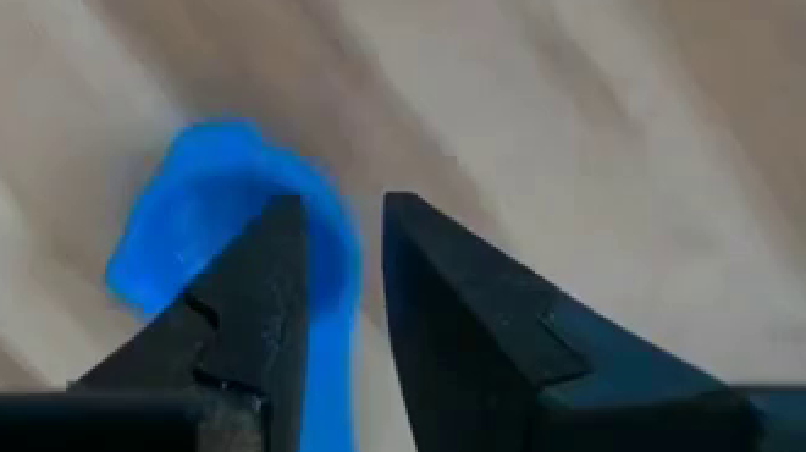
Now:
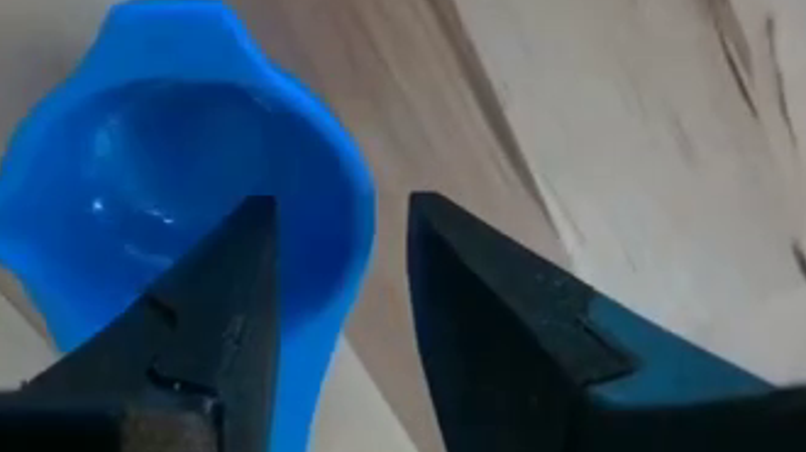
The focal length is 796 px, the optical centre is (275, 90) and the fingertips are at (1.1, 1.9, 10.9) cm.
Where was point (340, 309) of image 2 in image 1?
[344, 324]
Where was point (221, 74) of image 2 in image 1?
[253, 163]
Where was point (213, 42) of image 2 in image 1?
[247, 143]
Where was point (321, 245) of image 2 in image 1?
[325, 280]
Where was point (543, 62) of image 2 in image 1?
[470, 125]
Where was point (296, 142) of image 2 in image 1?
[304, 203]
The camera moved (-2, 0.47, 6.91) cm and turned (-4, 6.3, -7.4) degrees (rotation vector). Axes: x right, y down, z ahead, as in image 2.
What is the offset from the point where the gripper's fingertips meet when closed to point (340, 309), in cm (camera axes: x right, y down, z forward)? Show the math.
In image 1: (344, 324)
Lens distortion: small
With the camera's turn undone = (344, 324) rotated by (4, -6.3, 7.4) degrees = (230, 266)
Parallax in x = 230 - 340 = -110 px
Pixels from centre = 230 - 275 = -45 px
Depth = (focal length × move right - pixels from centre × move ahead) / parallax = (796 × (-2) - (-45) × 6.91) / (-110) = (-1592 - (-310.95)) / (-110) = -1281.05 / (-110) = 11.6 cm
Right of the camera = (x - centre x) × depth / focal length = (340 - 275) × 11.6 / 796 = 0.9 cm
Down from the camera = (y - centre y) × depth / focal length = (309 - 90) × 11.6 / 796 = 3.2 cm
Offset = (right, down, depth) - fingertips = (0.9, 3.2, 11.6) - (1.1, 1.9, 10.9) = (-0.2, 1.3, 0.7) cm
Would the fingertips close on that exact spot? maybe
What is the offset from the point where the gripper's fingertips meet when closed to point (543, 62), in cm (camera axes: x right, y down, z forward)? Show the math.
In image 1: (470, 125)
Lens distortion: small
With the camera's turn undone = (470, 125) rotated by (4, -6.3, 7.4) degrees = (377, 88)
Parallax in x = 377 - 543 = -166 px
Pixels from centre = 377 - 275 = 102 px
Depth = (focal length × move right - pixels from centre × move ahead) / parallax = (796 × (-2) - 102 × 6.91) / (-166) = (-1592 - 704.82) / (-166) = -2296.82 / (-166) = 13.8 cm
Right of the camera = (x - centre x) × depth / focal length = (543 - 275) × 13.8 / 796 = 4.6 cm
Down from the camera = (y - centre y) × depth / focal length = (62 - 90) × 13.8 / 796 = -0.5 cm
Offset = (right, down, depth) - fingertips = (4.6, -0.5, 13.8) - (1.1, 1.9, 10.9) = (3.5, -2.4, 2.9) cm
Would the fingertips close on that exact spot? no
